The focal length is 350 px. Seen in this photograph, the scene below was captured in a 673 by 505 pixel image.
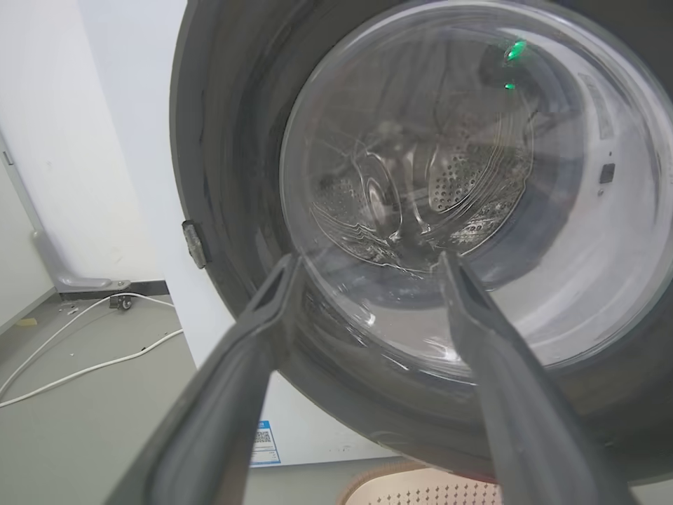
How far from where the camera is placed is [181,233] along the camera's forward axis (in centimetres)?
38.4

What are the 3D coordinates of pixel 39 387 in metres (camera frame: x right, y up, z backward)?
(-0.682, -0.311, -0.852)

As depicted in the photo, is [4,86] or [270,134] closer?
[270,134]

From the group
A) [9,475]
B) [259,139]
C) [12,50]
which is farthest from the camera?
[12,50]

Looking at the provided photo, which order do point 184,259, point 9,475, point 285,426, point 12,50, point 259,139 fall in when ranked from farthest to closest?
1. point 12,50
2. point 9,475
3. point 285,426
4. point 184,259
5. point 259,139

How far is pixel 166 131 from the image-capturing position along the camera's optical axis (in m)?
0.336

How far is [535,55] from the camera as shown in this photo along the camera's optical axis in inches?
11.58

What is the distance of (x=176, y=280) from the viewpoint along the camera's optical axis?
410 millimetres

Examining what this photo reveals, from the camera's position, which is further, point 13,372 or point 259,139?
point 13,372

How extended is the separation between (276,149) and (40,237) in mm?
1080

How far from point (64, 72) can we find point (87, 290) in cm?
60.9

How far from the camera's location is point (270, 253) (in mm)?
369

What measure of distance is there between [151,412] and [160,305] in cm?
42.1

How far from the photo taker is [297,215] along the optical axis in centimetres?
38.5

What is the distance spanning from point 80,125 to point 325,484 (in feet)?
3.297

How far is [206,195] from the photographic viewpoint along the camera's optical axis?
33.3 centimetres

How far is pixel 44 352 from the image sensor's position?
0.962 metres

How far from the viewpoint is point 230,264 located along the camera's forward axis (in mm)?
363

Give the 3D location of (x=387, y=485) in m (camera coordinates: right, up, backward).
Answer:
(0.064, -0.296, -0.434)

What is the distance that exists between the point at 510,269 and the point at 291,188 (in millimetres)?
283

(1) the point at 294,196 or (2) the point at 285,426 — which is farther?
(2) the point at 285,426

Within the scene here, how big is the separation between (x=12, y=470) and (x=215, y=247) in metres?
0.695

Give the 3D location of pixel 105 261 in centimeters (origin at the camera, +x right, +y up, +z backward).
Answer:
(-69.1, -2.8, -110.7)
